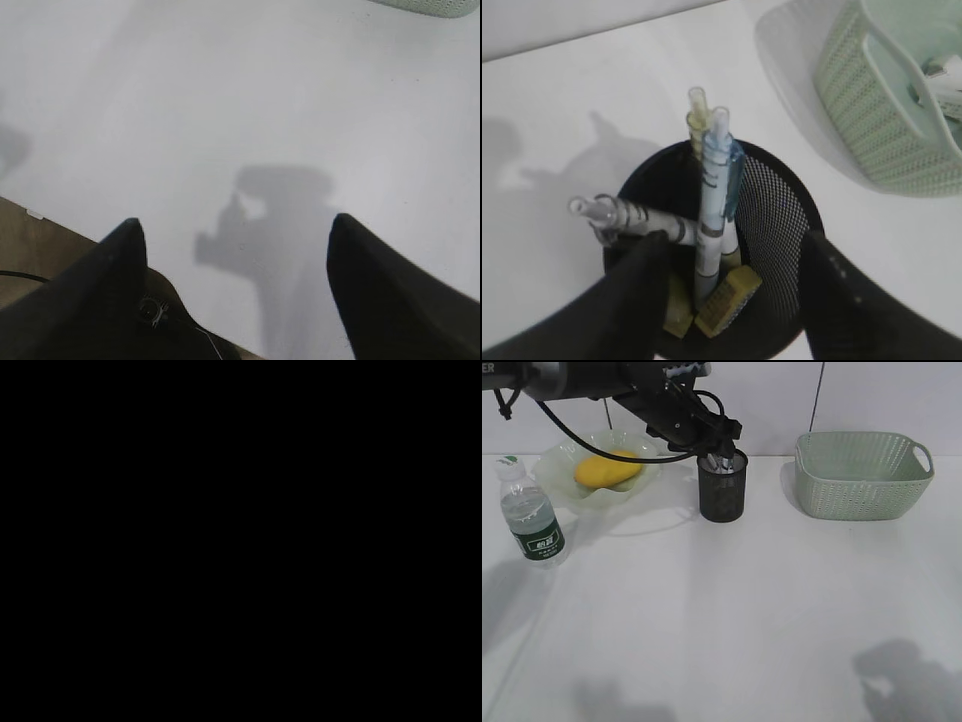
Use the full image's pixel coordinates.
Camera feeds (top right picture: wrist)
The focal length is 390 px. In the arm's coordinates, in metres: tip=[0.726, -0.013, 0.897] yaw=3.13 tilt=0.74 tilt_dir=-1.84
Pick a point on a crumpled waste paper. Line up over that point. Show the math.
Crumpled waste paper: at (952, 85)
Where the gripper would land: (702, 277)
Offset right in the picture ~ 0.200 m
Offset up in the picture ~ 0.148 m
Picture right, in the arm's axes = (cos(yaw), sin(yaw)) = (cos(3.13), sin(3.13)) = (-1.000, 0.012)
Picture up, in the arm's axes = (-sin(yaw), cos(yaw)) = (-0.012, -1.000)
Move = offset right * picture right + offset up * picture up = 0.200 * (-1.000, 0.012) + 0.148 * (-0.012, -1.000) = (-0.202, -0.146) m
Goal = tip + move = (0.726, -0.013) + (-0.202, -0.146) = (0.524, -0.159) m
Length of the move = sqrt((-0.202)**2 + (-0.146)**2) = 0.249 m
Lined up before the move (within 0.02 m)? 0.249 >= 0.02, so no
